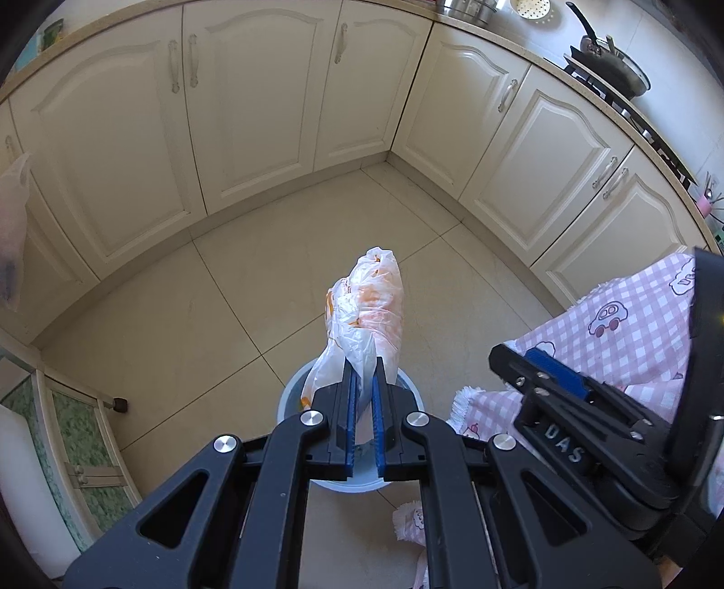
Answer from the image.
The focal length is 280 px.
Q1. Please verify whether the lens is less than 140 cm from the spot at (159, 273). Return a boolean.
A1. True

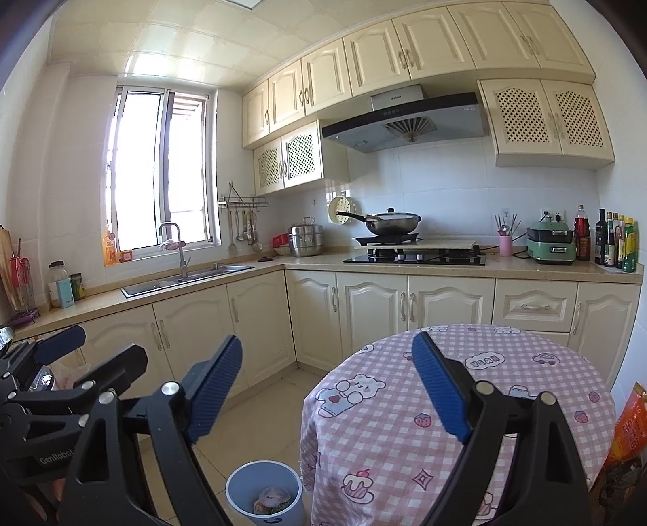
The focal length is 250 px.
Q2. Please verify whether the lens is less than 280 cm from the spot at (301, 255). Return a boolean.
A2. True

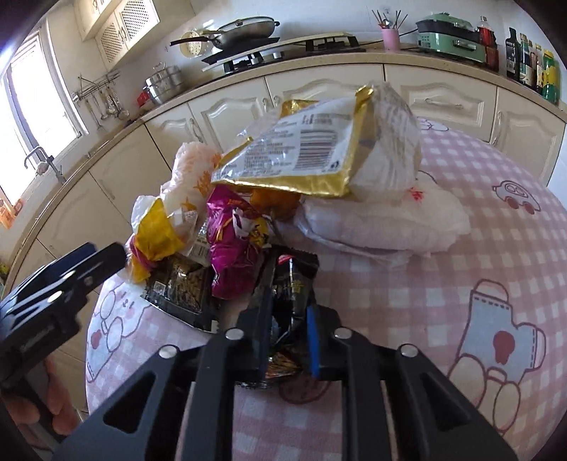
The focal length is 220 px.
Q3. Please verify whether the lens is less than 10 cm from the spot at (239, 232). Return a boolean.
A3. False

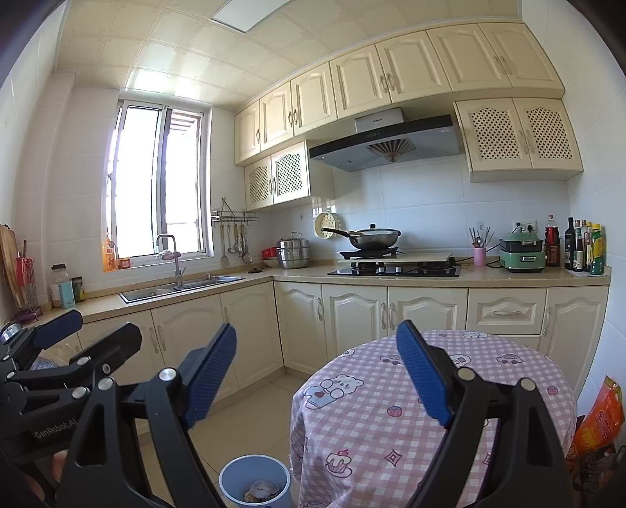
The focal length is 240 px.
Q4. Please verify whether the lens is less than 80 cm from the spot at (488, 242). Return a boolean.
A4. False

